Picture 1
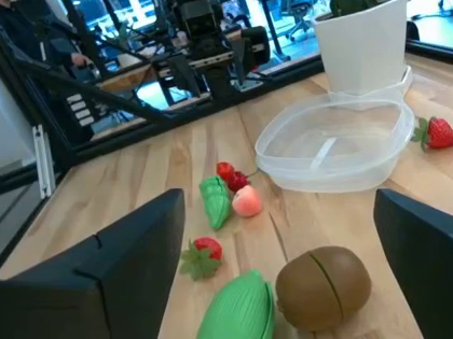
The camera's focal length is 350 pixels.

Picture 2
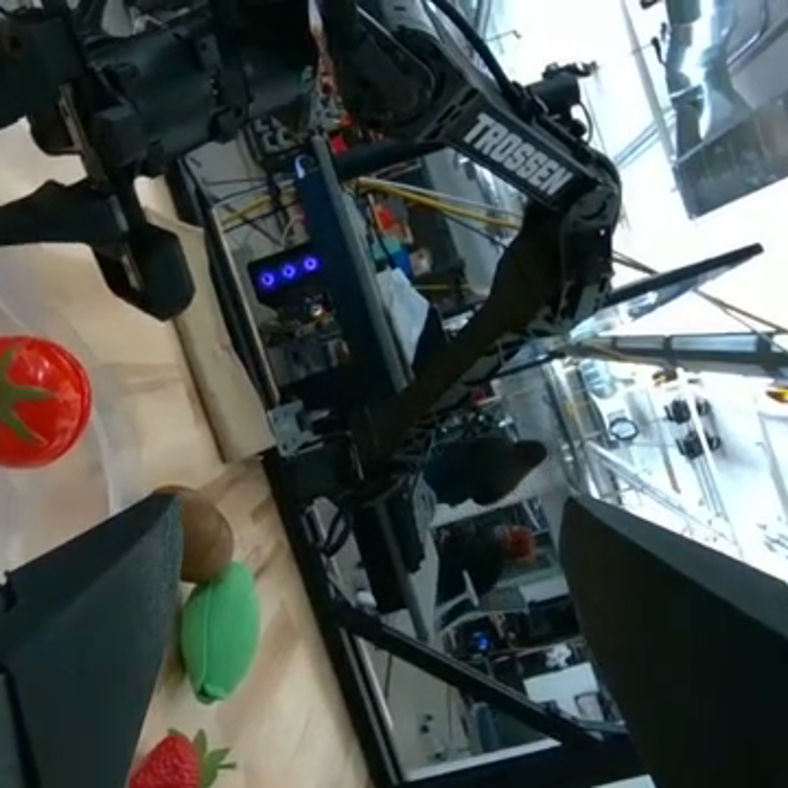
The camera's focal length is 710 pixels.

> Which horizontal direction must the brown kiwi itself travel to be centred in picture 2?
right
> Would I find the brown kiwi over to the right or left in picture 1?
right
